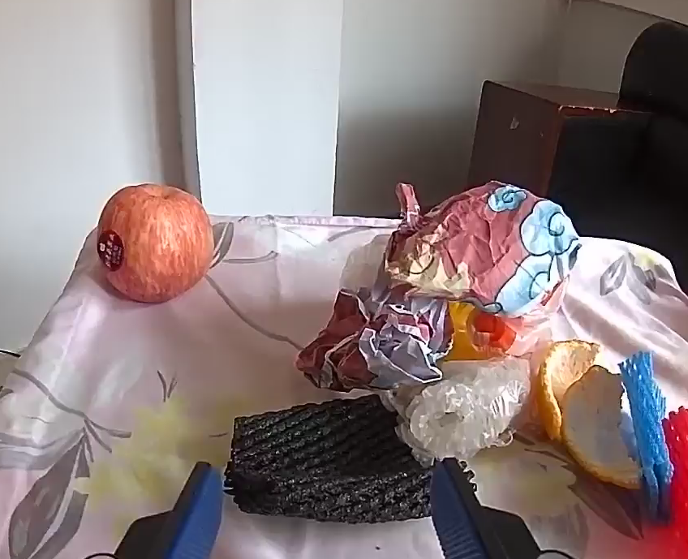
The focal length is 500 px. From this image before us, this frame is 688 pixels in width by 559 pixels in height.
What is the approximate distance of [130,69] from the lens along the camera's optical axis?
754mm

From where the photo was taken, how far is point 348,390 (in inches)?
9.33

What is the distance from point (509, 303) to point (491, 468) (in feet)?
0.273

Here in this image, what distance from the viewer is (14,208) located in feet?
2.446

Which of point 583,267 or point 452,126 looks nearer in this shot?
point 583,267

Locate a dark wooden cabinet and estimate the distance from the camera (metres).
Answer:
(510,127), 0.880 metres

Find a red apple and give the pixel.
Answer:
(154, 249)

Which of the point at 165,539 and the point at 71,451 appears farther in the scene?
the point at 71,451

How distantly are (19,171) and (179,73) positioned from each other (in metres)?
0.324

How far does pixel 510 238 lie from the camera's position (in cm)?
23.2

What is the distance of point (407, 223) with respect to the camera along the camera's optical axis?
24.5 centimetres

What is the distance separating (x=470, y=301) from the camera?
23.2 centimetres

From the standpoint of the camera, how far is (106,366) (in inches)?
10.62

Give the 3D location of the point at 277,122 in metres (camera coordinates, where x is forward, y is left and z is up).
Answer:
(0.847, 0.113, 0.279)

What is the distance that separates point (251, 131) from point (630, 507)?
786 mm

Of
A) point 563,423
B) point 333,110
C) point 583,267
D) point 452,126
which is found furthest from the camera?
point 452,126

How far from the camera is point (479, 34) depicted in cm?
127.8

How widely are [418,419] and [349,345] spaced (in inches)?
1.97

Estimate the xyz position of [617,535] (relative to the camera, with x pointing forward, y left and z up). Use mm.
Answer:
(195, -136, -120)
